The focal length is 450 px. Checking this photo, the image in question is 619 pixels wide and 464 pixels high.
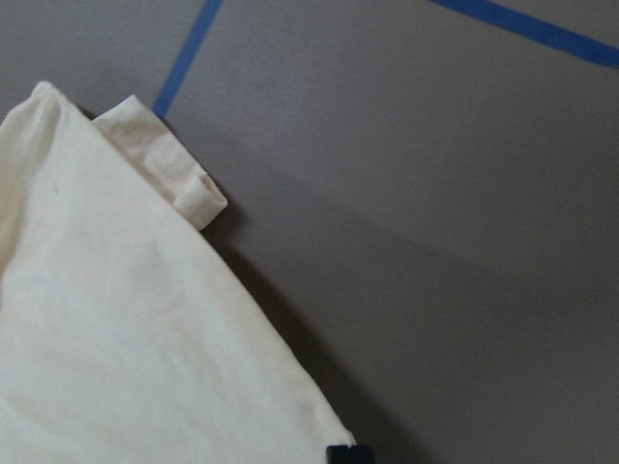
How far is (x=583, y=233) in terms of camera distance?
196mm

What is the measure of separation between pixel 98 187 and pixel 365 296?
0.16 meters

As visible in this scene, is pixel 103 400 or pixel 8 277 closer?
pixel 103 400

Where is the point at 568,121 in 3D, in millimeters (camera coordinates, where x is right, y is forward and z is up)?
(115, 199, 49)

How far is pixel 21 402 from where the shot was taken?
0.25m

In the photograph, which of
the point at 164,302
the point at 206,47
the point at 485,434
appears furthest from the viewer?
the point at 206,47

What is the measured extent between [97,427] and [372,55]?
0.24 meters

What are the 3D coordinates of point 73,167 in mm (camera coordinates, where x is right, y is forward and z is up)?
(-140, 262, 37)

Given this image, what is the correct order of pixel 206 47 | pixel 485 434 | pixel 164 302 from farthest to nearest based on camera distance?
pixel 206 47 → pixel 164 302 → pixel 485 434

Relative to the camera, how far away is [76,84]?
27.1cm

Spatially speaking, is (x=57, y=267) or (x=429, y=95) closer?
(x=429, y=95)

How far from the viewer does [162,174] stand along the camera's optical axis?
251 mm

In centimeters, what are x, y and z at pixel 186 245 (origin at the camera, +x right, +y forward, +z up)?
(-6.3, 22.5, -0.7)

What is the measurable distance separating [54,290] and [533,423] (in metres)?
0.25

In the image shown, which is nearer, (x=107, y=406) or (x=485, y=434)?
(x=485, y=434)

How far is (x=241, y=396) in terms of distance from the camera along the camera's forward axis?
0.669ft

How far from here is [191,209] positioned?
24.4 centimetres

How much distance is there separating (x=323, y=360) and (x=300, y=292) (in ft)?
0.12

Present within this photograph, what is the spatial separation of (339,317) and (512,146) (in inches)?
4.50

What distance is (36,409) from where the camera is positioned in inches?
9.79

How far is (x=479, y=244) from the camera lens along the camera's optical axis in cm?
20.7

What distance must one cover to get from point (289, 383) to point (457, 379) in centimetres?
7.9

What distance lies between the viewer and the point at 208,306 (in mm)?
214
